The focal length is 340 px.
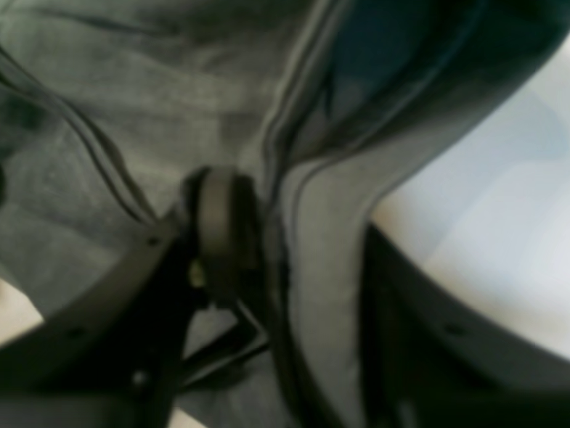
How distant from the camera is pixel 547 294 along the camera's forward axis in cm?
11.1

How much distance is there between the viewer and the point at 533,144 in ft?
0.347

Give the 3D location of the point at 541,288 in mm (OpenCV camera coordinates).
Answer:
(80, 23, 111)

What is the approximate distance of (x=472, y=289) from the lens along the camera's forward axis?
0.117 metres

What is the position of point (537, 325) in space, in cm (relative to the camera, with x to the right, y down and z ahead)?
(8.0, 3.6, 11.4)

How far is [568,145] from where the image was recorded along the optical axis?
4.07 inches

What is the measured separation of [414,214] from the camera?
0.379 ft

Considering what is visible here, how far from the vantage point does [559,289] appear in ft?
0.359

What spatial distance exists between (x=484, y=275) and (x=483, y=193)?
0.089 ft

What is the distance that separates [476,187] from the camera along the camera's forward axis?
0.368 ft

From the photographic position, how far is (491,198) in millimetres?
112

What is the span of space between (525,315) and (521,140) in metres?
0.055

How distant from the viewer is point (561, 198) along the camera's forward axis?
0.348ft

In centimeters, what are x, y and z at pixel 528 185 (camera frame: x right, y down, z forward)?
(7.4, -0.9, 10.8)
